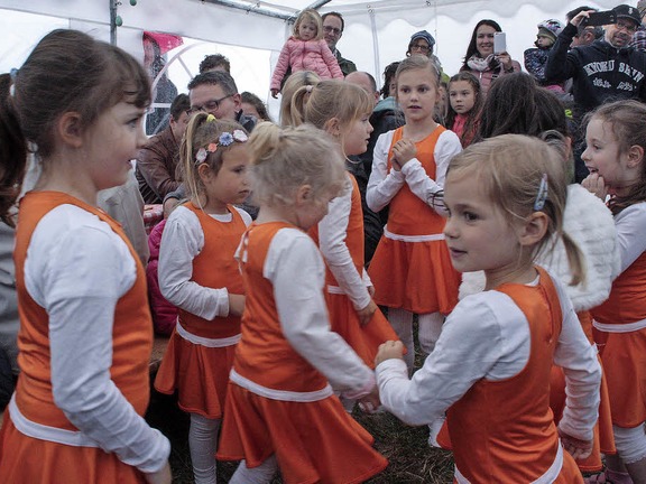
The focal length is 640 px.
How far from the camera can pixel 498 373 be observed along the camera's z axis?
1.41m

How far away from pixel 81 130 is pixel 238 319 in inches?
48.1

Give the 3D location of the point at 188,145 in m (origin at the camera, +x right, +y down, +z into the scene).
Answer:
(-0.52, -0.38, 2.51)

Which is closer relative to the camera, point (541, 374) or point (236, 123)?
point (541, 374)

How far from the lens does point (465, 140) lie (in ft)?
14.6

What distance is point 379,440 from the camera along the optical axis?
3055 mm

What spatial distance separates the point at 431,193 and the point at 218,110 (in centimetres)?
137

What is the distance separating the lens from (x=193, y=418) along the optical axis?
248 cm

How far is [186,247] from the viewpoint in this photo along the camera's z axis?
2.32 m

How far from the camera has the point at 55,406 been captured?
135 centimetres

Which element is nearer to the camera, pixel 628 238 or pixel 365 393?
pixel 365 393

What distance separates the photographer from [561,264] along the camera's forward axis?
209cm

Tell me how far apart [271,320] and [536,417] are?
0.78 m

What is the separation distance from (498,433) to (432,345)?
1.80 m

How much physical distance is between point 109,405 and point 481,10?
8.46 meters

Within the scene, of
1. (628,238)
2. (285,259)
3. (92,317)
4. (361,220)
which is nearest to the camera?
(92,317)

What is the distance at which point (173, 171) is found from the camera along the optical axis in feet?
14.3

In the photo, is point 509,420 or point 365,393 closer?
point 509,420

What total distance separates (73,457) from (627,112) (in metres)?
2.16

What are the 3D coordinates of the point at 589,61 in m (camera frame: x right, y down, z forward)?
(2.29, -1.56, 5.50)

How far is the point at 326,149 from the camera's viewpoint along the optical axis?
76.5 inches

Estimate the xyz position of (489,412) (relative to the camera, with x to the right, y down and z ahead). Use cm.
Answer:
(38, 39, 145)

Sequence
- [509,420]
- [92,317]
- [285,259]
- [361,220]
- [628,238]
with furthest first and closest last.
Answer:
[361,220] > [628,238] > [285,259] > [509,420] > [92,317]
